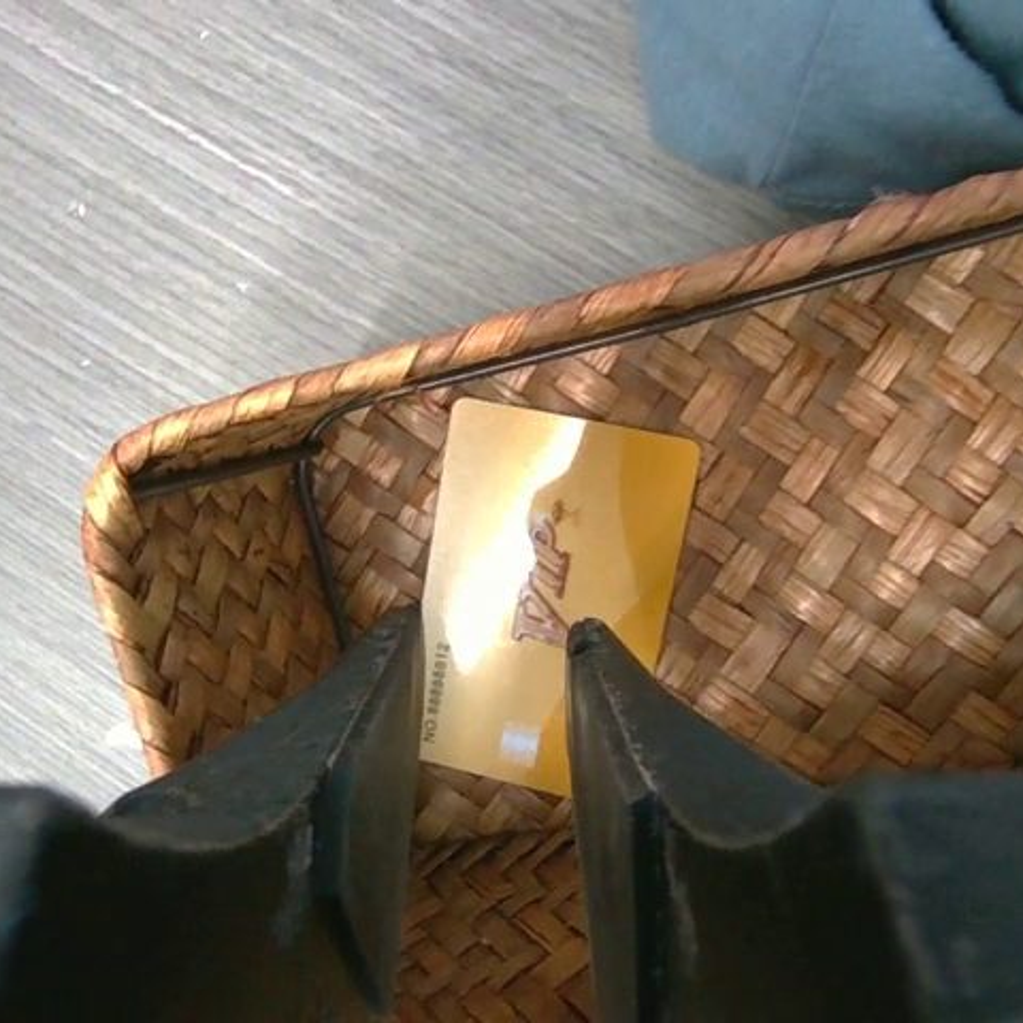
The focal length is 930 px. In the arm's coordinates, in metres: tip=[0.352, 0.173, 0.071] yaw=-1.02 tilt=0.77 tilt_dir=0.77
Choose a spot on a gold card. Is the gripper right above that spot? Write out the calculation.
Gold card: pixel (567, 491)
Where the gripper would land: (546, 571)
Offset right in the picture ~ 0.005 m
Offset up in the picture ~ 0.018 m
Picture right, in the arm's axes = (cos(yaw), sin(yaw)) = (cos(-1.02), sin(-1.02)) = (0.523, -0.852)
Picture up, in the arm's axes = (-sin(yaw), cos(yaw)) = (0.852, 0.523)
Move = offset right * picture right + offset up * picture up = 0.005 * (0.523, -0.852) + 0.018 * (0.852, 0.523) = (0.018, 0.005) m
Goal = tip + move = (0.352, 0.173) + (0.018, 0.005) = (0.370, 0.178) m
Distance to move = sqrt(0.018**2 + 0.005**2) = 0.019 m
Lined up (within 0.02 m)? 0.019 < 0.02, so yes
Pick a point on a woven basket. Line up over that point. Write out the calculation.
Woven basket: pixel (1007, 580)
Where the gripper would land: (546, 571)
Offset right in the picture ~ 0.095 m
Offset up in the picture ~ 0.002 m
Picture right, in the arm's axes = (cos(yaw), sin(yaw)) = (cos(-1.02), sin(-1.02)) = (0.523, -0.852)
Picture up, in the arm's axes = (-sin(yaw), cos(yaw)) = (0.852, 0.523)
Move = offset right * picture right + offset up * picture up = 0.095 * (0.523, -0.852) + 0.002 * (0.852, 0.523) = (0.051, -0.080) m
Goal = tip + move = (0.352, 0.173) + (0.051, -0.080) = (0.403, 0.093) m
Distance to move = sqrt(0.051**2 + (-0.080)**2) = 0.095 m
Lined up already (within 0.02 m)? 0.095 >= 0.02, so no
